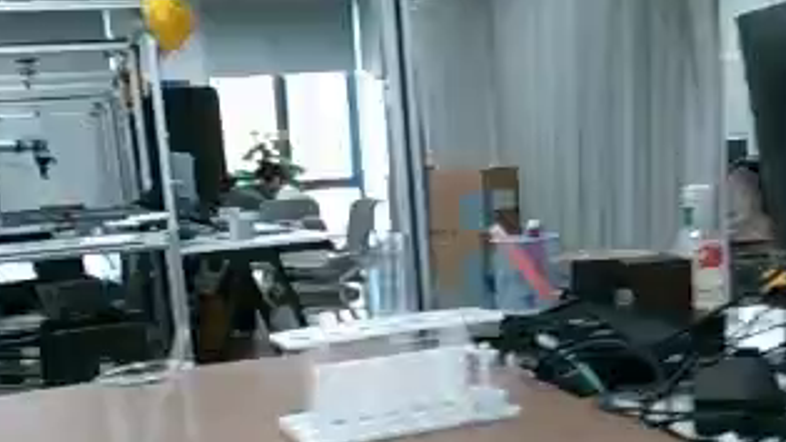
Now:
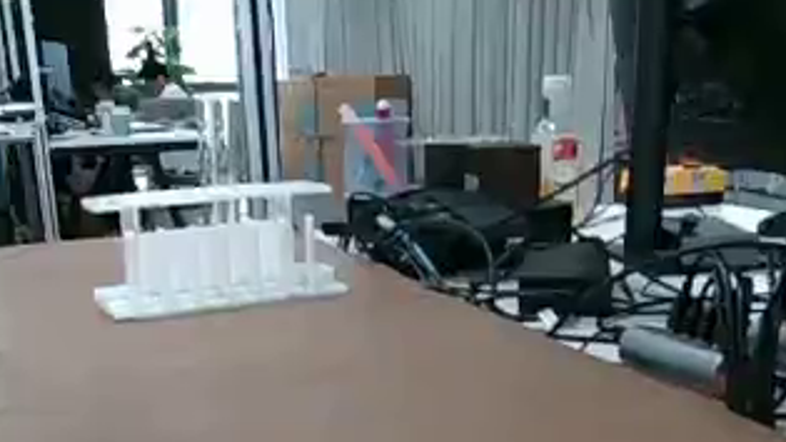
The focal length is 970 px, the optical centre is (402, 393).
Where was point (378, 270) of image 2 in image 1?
[546, 391]
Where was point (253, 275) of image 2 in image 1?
[431, 401]
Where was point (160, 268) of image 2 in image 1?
[343, 396]
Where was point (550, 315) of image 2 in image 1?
[732, 440]
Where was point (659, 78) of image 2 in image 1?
out of view
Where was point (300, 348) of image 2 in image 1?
out of view
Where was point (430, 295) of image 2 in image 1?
[605, 418]
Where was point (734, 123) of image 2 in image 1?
out of view
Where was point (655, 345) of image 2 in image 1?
out of view
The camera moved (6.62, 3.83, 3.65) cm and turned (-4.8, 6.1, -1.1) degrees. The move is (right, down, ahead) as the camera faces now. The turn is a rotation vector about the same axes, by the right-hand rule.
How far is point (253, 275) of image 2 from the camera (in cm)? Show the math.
Match in image 1: (431, 401)
Lens distortion: small
Without the rotation = (431, 401) rotated by (4.8, -6.1, 1.1) degrees = (328, 319)
Shift in x = 328 - 253 = 75 px
Pixels from centre = 328 - 402 = -74 px
Depth = (focal length * move right - pixels from centre * move ahead) / shift = (970 * 6.62 - (-74) * 3.65) / 75 = (6421.4 - (-270.1)) / 75 = 6691.5 / 75 = 89.2 cm
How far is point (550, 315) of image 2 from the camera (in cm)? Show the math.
Match in image 1: (732, 440)
Lens distortion: small
Without the rotation = (732, 440) rotated by (4.8, -6.1, 1.1) degrees = (620, 364)
Shift in x = 620 - 550 = 70 px
Pixels from centre = 620 - 402 = 218 px
Depth = (focal length * move right - pixels from centre * move ahead) / shift = (970 * 6.62 - 218 * 3.65) / 70 = (6421.4 - 795.7) / 70 = 5625.7 / 70 = 80.4 cm
